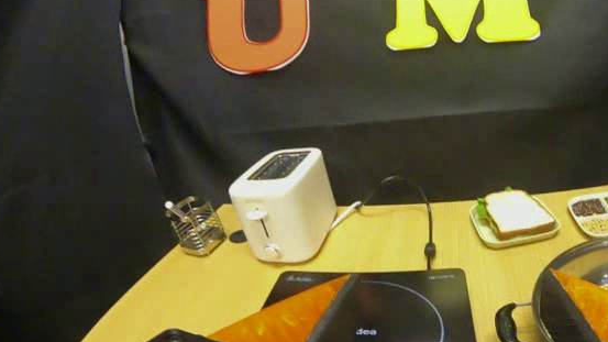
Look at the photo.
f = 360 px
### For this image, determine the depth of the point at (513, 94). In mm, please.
618 millimeters

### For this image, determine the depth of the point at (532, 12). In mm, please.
546 millimeters

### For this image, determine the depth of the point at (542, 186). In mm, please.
665 millimeters

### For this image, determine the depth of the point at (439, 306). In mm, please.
362 millimeters

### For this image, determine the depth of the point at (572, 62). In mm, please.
543 millimeters

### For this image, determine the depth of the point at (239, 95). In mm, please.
806 millimeters

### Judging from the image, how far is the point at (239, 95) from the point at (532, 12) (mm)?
693 millimeters

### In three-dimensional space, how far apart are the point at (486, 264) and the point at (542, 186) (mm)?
365 millimeters

